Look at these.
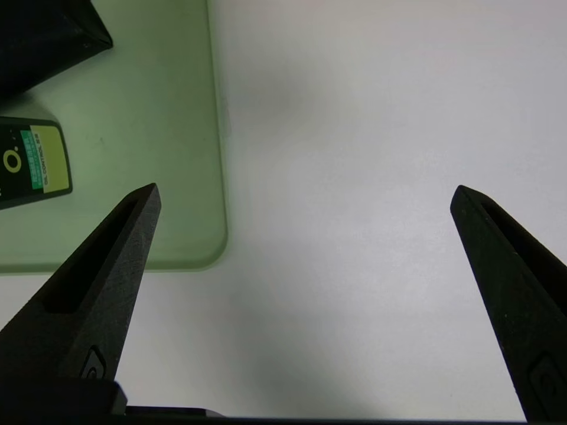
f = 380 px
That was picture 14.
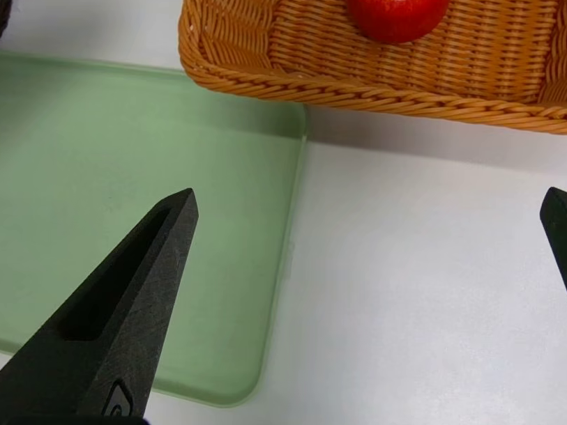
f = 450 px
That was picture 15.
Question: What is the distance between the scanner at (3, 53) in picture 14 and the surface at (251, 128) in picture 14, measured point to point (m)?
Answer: approximately 0.191 m

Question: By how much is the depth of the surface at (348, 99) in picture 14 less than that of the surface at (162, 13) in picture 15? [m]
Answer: 0.126 m

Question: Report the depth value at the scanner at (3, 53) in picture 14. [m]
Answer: approximately 0.275 m

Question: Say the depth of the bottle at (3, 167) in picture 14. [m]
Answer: approximately 0.251 m

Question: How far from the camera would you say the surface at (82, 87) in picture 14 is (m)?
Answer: approximately 0.313 m

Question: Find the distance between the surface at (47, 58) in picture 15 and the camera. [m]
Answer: approximately 0.444 m

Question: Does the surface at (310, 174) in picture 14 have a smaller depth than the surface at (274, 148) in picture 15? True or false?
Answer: true

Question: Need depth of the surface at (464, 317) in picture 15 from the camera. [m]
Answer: approximately 0.338 m

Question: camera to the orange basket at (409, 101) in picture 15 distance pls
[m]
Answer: approximately 0.275 m

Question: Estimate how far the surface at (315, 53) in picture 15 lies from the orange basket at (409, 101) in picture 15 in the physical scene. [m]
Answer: approximately 0.127 m

